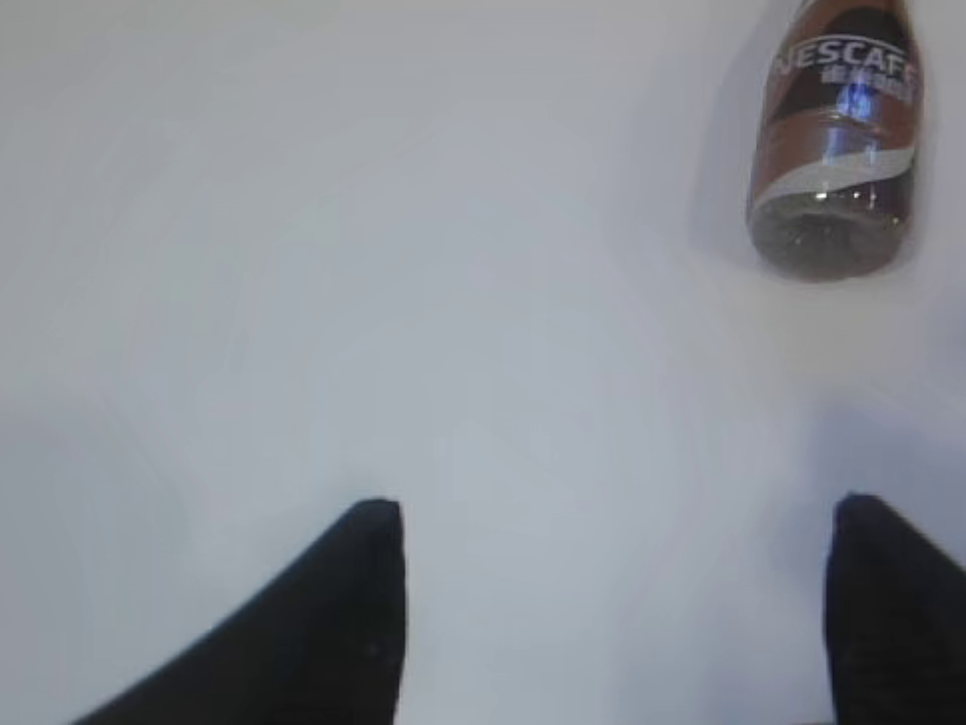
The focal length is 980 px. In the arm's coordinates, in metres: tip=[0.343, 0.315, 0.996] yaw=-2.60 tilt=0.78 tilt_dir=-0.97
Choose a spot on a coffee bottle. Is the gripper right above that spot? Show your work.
Coffee bottle: at (839, 90)
Going straight down, the gripper lands at: (641, 674)
Error right in the image: about 0.072 m
Error up in the image: about 0.187 m
Image right, in the arm's axes = (cos(yaw), sin(yaw)) = (cos(-2.60), sin(-2.60)) = (-0.857, -0.516)
Image up, in the arm's axes = (-sin(yaw), cos(yaw)) = (0.516, -0.857)
Move = error right * image right + error up * image up = 0.072 * (-0.857, -0.516) + 0.187 * (0.516, -0.857) = (0.035, -0.197) m
Goal = tip + move = (0.343, 0.315) + (0.035, -0.197) = (0.378, 0.118) m
Distance to move = sqrt(0.035^2 + (-0.197)^2) = 0.200 m
Lined up (within 0.02 m)? 0.200 >= 0.02, so no
